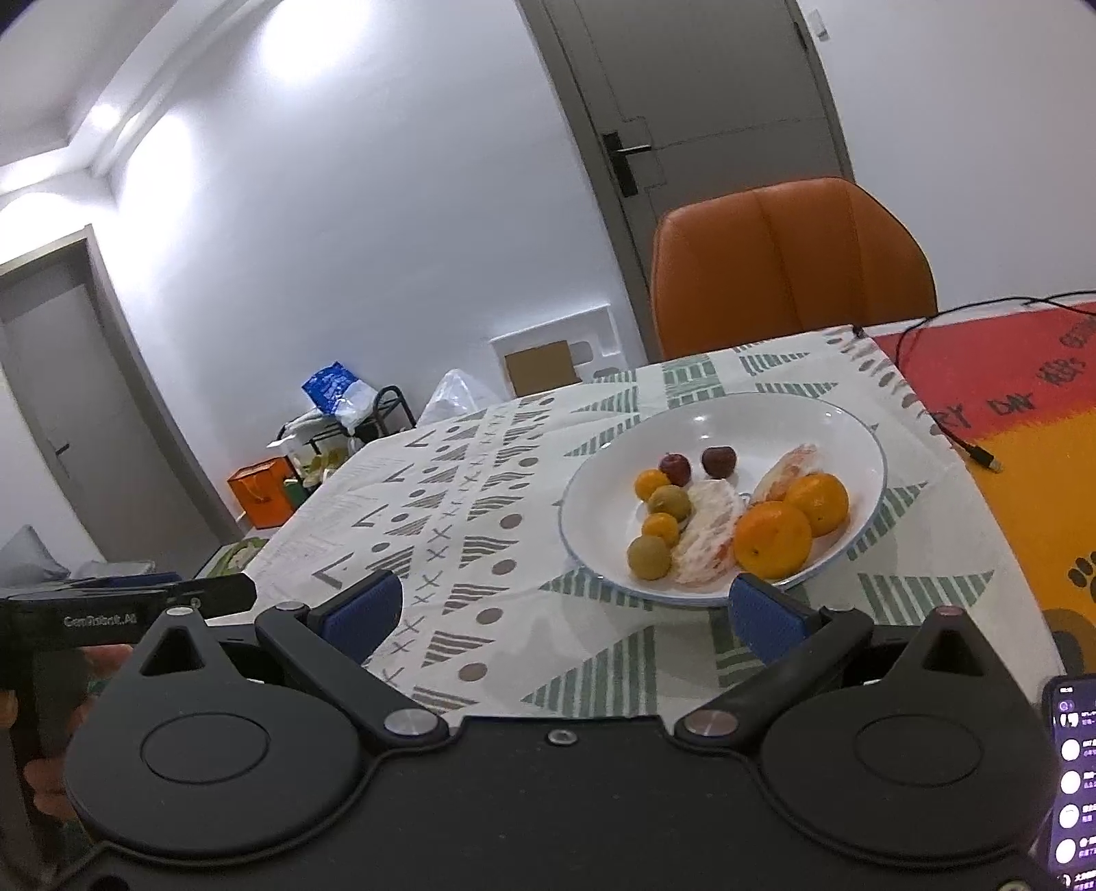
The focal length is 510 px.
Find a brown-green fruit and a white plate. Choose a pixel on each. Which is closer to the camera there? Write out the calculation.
Brown-green fruit: pixel (649, 555), depth ≈ 27.8 cm
White plate: pixel (603, 515), depth ≈ 33.8 cm
Compare the depths: 27.8 < 33.8
Answer: brown-green fruit
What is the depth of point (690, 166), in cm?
143.3
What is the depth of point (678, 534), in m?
0.303
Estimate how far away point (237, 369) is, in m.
2.115
